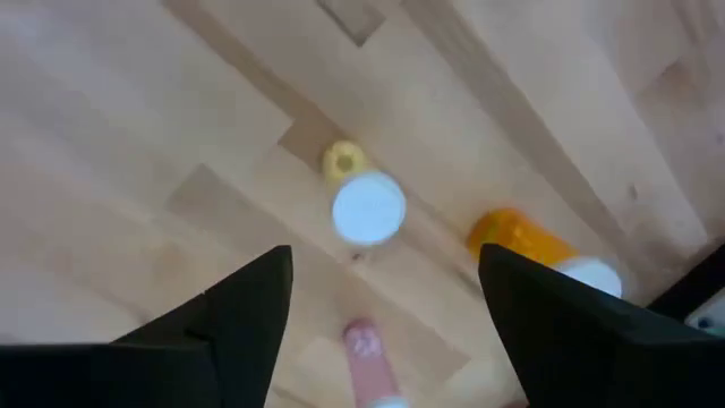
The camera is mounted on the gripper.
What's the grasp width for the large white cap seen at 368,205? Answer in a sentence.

The physical width of the large white cap seen at 368,205 comes out to 2.6 centimetres.

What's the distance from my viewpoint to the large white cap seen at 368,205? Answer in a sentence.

Seen from the camera, the large white cap seen at 368,205 lies at a depth of 12.6 centimetres.

